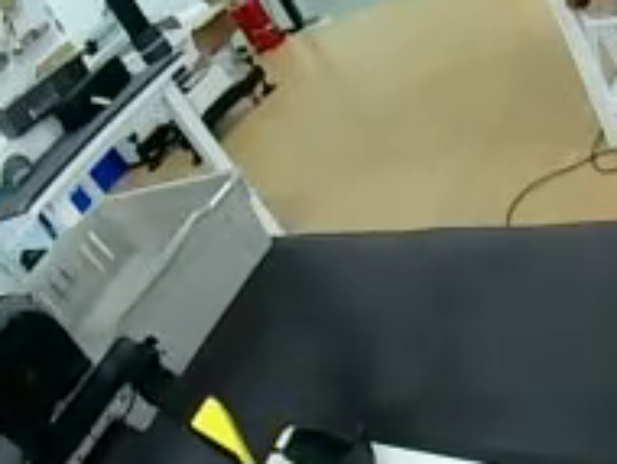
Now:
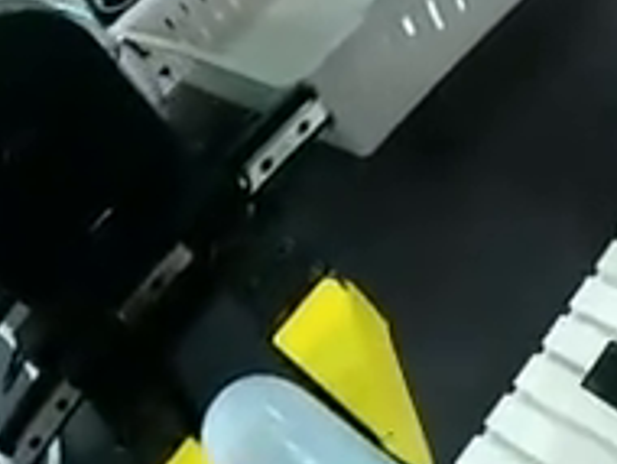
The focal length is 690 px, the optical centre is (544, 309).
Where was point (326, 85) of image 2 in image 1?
hidden
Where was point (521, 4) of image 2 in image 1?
[239, 294]
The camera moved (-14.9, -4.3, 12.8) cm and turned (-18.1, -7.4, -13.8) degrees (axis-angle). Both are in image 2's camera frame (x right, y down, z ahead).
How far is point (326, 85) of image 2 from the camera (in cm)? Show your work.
Same point in image 1: hidden, so can't triangulate
Estimated depth: about 33.9 cm
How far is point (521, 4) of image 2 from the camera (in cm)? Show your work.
Same point in image 1: (239, 294)
Lens distortion: too large to triangulate
Estimated depth: about 42.4 cm
